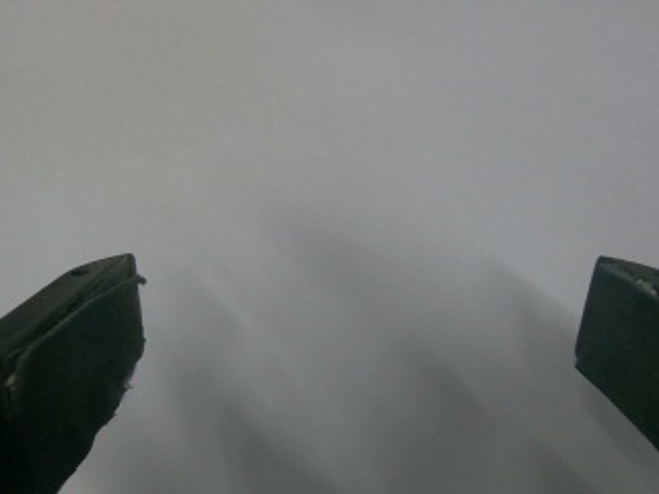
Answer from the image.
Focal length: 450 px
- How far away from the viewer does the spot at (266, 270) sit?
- 14.2 cm.
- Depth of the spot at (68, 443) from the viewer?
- 6.4 cm.
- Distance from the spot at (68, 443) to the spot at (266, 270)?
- 8.2 cm.
